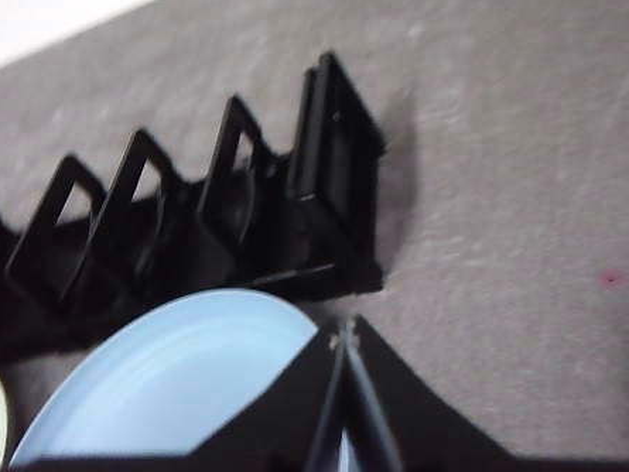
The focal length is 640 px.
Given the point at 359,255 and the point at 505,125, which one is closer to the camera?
the point at 359,255

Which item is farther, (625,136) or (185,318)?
(185,318)

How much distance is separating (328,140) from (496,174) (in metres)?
0.098

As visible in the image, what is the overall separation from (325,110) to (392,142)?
0.087 m

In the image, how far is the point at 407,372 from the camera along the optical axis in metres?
0.104

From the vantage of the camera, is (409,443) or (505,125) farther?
(505,125)

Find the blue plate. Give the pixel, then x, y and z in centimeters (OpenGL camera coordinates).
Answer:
(166, 380), at (-8.2, -8.0, -36.4)

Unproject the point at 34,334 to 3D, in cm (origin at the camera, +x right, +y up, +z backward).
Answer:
(-17.9, -6.3, -42.4)

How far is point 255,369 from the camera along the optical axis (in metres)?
0.339

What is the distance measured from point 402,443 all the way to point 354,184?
283mm

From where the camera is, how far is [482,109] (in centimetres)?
38.8

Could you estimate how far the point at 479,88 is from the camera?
0.400 metres

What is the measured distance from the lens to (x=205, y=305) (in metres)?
0.351

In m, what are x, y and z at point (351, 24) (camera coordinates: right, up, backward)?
(0.031, 0.178, -0.527)

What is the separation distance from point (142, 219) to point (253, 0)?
0.317 meters

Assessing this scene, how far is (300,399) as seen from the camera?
9.4cm

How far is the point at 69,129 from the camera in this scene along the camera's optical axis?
0.657 metres

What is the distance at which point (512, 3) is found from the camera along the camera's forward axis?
43.8cm
